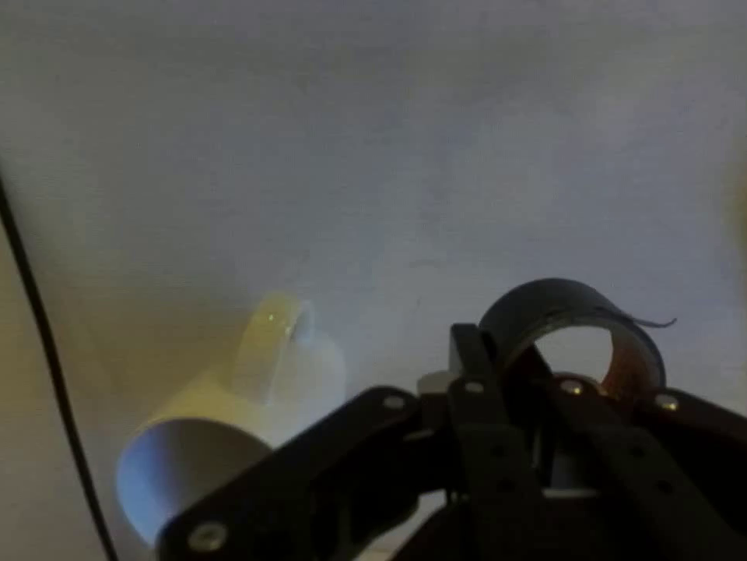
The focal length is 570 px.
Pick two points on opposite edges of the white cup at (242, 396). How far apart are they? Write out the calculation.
Actual size ≈ 12.0 cm
Opposite edges: (116, 490), (324, 335)
Size in the image = √((324 − 116)² + (490 − 335)²) = 259 px
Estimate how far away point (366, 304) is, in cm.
29.9
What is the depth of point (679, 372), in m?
0.28
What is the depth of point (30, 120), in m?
0.29
